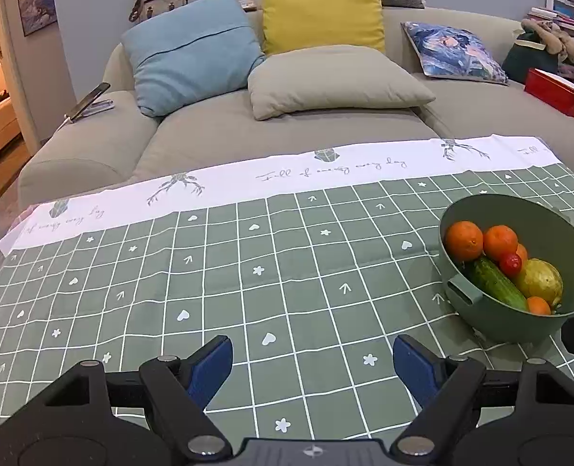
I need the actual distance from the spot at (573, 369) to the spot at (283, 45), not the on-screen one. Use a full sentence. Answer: The estimated distance from the spot at (283, 45) to the spot at (573, 369) is 1182 millimeters.
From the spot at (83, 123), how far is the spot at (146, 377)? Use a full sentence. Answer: The distance of the spot at (83, 123) from the spot at (146, 377) is about 995 millimeters.
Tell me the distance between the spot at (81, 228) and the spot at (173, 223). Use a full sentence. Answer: Measured in 3D, the distance from the spot at (81, 228) to the spot at (173, 223) is 200 millimeters.
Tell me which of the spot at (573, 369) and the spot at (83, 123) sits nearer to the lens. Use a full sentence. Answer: In the comparison between the spot at (573, 369) and the spot at (83, 123), the closer to the camera is the spot at (573, 369).
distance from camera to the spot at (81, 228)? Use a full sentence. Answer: The spot at (81, 228) sits 572 millimeters from the camera.
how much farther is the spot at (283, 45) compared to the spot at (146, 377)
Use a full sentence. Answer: Along the depth axis, the spot at (283, 45) lies beyond the spot at (146, 377) by 1006 millimeters.
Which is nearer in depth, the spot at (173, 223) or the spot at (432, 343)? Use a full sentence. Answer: Weighing the spot at (173, 223) against the spot at (432, 343) for camera distance, the nearer is the spot at (432, 343).
